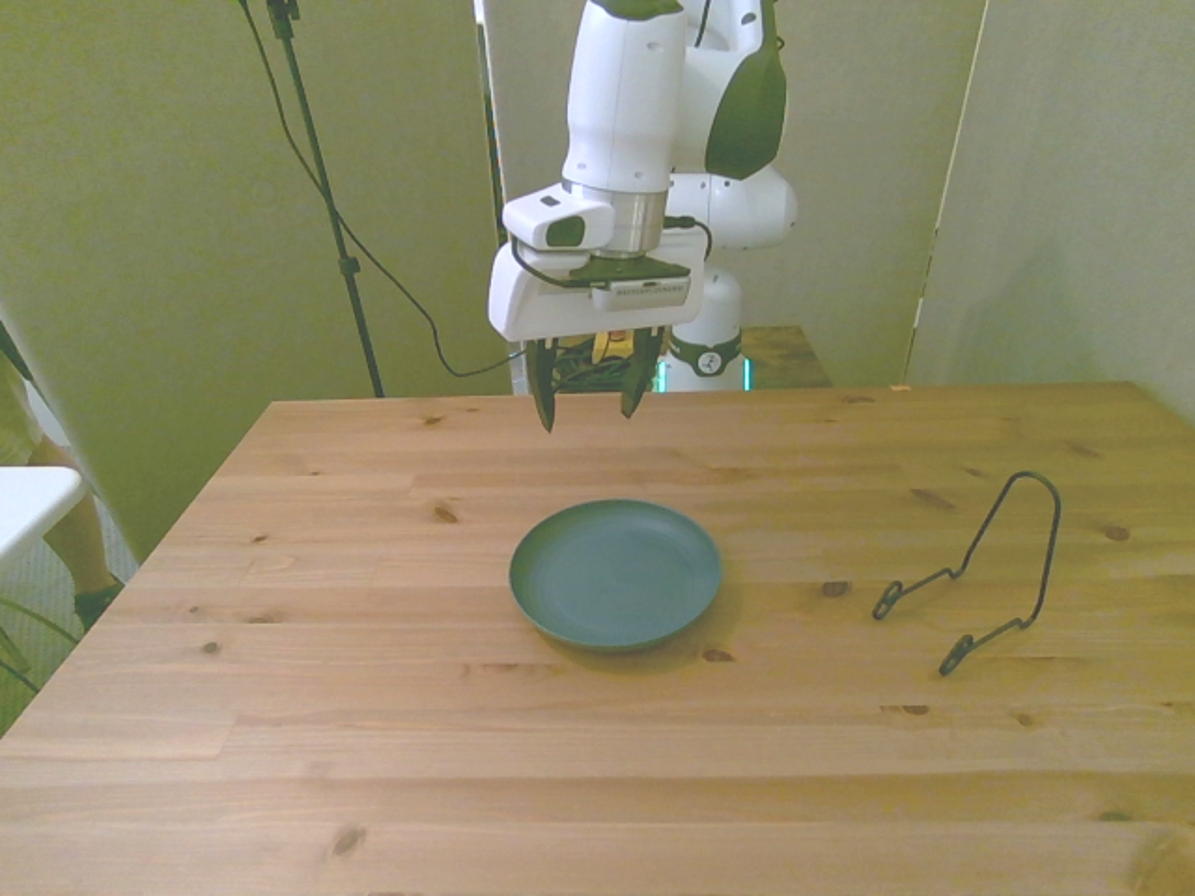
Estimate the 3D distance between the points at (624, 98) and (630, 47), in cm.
3.2
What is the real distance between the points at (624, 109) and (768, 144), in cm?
14.6
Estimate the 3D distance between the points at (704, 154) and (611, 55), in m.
0.134
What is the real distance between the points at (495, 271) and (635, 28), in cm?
20.1
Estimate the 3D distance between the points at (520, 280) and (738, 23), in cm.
32.1
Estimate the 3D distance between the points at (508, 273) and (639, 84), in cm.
16.4
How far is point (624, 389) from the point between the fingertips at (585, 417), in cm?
4.7
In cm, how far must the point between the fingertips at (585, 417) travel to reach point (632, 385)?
5.4
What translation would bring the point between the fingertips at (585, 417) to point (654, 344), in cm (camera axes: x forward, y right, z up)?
-2.0, 6.5, 6.7
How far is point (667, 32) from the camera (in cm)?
51.4
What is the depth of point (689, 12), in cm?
72.7
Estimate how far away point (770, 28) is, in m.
0.640
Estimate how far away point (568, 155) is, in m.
0.571
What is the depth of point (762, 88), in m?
0.582
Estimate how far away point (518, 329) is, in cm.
60.1
